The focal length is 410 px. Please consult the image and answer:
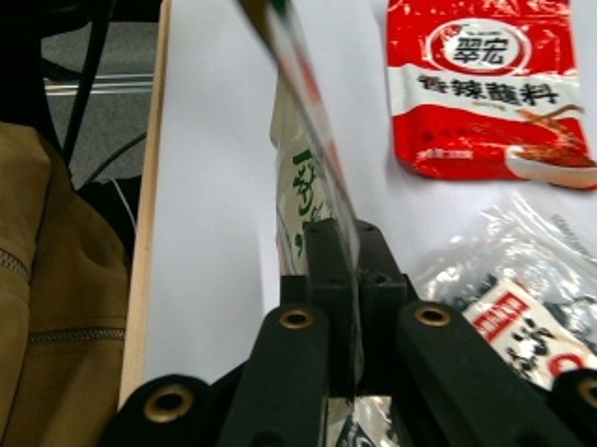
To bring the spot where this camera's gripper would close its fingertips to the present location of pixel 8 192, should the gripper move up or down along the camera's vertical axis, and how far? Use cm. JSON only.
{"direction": "up", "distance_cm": 2.4}

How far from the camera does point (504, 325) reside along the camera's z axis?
0.690ft

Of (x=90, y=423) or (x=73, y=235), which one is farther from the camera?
(x=73, y=235)

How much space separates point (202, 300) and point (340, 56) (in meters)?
0.241

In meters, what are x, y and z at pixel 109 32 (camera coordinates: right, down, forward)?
(-0.652, -0.659, 1.396)

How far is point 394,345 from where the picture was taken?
0.246 ft

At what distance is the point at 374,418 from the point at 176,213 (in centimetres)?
17.2

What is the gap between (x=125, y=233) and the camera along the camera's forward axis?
35.1 cm

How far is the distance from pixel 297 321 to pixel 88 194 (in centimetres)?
38.0

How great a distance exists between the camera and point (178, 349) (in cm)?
22.4

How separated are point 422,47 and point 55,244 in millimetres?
326

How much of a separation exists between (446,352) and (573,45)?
388 millimetres

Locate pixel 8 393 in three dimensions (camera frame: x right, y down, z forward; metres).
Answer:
(-0.136, 0.080, 0.191)

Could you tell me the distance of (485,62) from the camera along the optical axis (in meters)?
0.345

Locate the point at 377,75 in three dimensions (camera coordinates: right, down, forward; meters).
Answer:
(0.067, -0.125, 0.341)

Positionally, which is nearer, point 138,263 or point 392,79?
point 138,263

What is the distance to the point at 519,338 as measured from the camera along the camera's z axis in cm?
20.8

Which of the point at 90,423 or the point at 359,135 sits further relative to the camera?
the point at 359,135

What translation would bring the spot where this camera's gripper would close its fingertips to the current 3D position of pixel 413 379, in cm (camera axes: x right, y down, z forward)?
(0.8, 1.9, -4.7)

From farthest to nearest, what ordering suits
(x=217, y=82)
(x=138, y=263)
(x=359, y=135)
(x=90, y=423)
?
1. (x=217, y=82)
2. (x=359, y=135)
3. (x=138, y=263)
4. (x=90, y=423)

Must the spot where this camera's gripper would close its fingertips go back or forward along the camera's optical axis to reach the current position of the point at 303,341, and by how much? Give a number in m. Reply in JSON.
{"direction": "back", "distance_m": 0.048}

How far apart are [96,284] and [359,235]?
0.216 meters

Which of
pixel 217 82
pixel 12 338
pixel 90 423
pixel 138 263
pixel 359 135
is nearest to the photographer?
pixel 12 338

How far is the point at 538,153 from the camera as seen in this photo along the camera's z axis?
10.70 inches

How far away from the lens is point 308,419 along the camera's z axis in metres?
0.050

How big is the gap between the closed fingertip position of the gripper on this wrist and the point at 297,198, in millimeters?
29

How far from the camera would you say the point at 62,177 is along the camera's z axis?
0.299 metres
